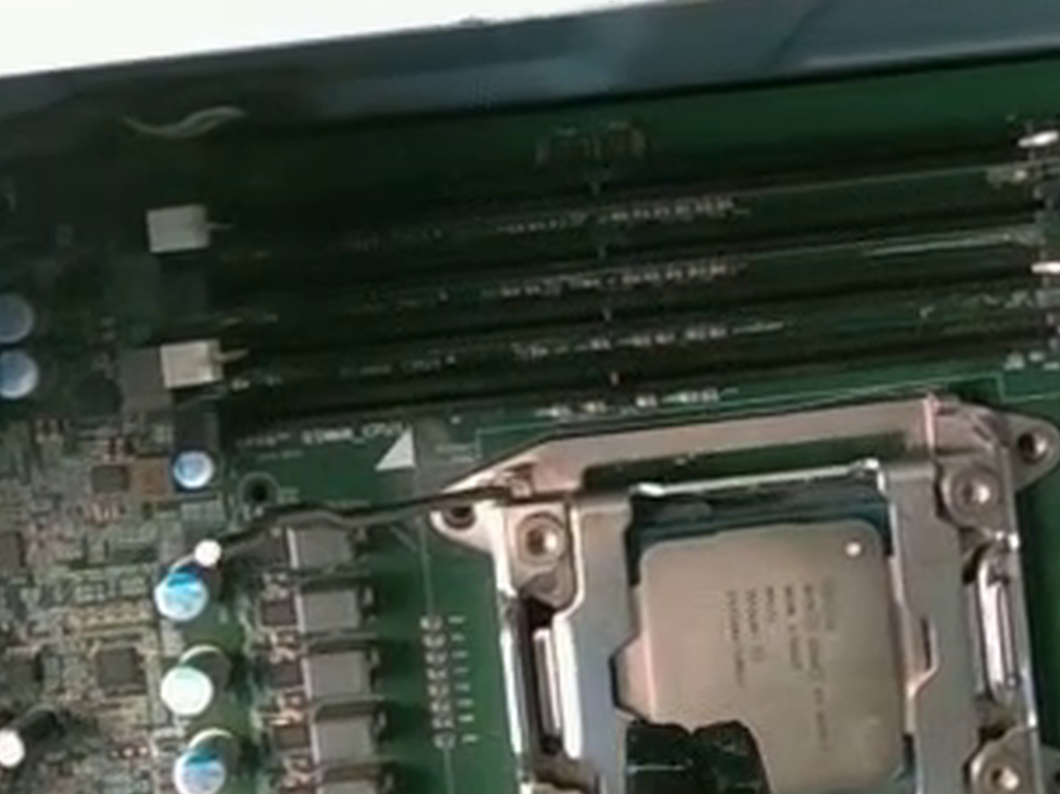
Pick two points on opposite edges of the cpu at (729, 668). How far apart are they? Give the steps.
True span ≈ 4.4 cm
Edge pixels: (619, 681), (898, 650)
Apparent span = √((898 − 619)² + (681 − 650)²) = 281 px
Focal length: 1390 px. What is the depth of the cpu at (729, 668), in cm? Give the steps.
Distance = focal length × true span ÷ apparent span = 1390 × 4.4 ÷ 281 = 21.8 cm
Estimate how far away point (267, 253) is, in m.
0.223
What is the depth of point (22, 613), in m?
0.225
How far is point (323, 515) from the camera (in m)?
0.221
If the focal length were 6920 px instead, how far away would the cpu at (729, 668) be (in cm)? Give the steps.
Distance = focal length × true span ÷ apparent span = 6920 × 4.4 ÷ 281 = 108.4 cm
